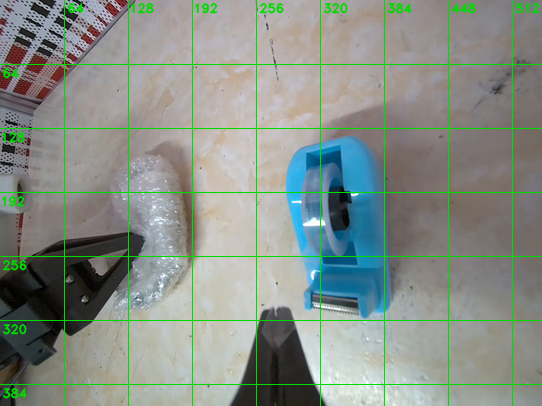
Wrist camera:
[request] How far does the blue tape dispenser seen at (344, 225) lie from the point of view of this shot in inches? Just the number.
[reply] 4.7
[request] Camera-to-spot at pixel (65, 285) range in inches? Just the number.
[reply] 7.7
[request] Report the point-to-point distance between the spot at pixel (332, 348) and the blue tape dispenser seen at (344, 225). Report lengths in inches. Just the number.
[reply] 3.8
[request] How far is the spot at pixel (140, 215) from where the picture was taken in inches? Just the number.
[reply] 9.2
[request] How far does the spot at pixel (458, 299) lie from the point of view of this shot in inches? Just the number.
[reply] 5.1
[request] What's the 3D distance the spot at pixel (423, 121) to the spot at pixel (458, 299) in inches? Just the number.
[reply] 4.0
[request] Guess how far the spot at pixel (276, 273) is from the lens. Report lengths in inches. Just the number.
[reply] 7.5
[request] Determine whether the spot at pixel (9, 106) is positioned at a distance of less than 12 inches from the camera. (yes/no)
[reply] no
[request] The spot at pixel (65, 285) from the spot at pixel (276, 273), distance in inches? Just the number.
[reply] 7.2
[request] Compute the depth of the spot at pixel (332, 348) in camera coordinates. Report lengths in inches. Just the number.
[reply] 6.4
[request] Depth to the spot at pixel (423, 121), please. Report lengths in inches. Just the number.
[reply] 5.8
